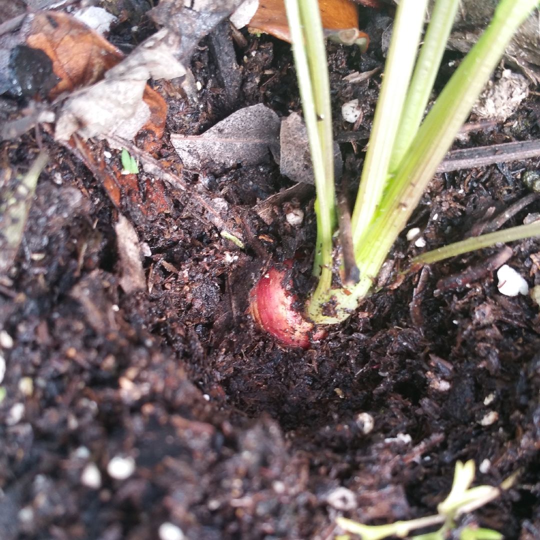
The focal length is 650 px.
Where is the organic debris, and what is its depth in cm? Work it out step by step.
Pixel: (232, 140)
Endpoints: (179, 155), (278, 127)
Span in pixels = sqrt((278 - 179)^2 + (155 - 127)^2) = 103 px
Physical span: about 3.6 cm
Depth = focal length * physical span / span in pixels = 650 * 3.6 / 103 = 22.7 cm
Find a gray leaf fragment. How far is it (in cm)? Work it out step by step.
Pixel: (120, 92)
Endpoints: (56, 140), (179, 41)
Span in pixels = sqrt((179 - 56)^2 + (140 - 41)^2) = 158 px
Physical span: about 4.8 cm
Depth = focal length * physical span / span in pixels = 650 * 4.8 / 158 = 19.7 cm
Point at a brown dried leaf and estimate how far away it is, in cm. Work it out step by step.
Pixel: (71, 49)
Endpoints: (28, 18), (103, 74)
Span in pixels = sqrt((103 - 28)^2 + (74 - 18)^2) = 94 px
Physical span: about 2.9 cm
Depth = focal length * physical span / span in pixels = 650 * 2.9 / 94 = 20.1 cm
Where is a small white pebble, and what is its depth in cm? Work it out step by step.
Pixel: (95, 18)
Endpoints: (75, 11), (110, 24)
Span in pixels = sqrt((110 - 75)^2 + (24 - 11)^2) = 37 px
Physical span: about 1.2 cm
Depth = focal length * physical span / span in pixels = 650 * 1.2 / 37 = 21.1 cm
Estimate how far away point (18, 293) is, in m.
0.18
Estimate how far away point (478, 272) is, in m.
0.21
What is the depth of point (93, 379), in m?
0.17
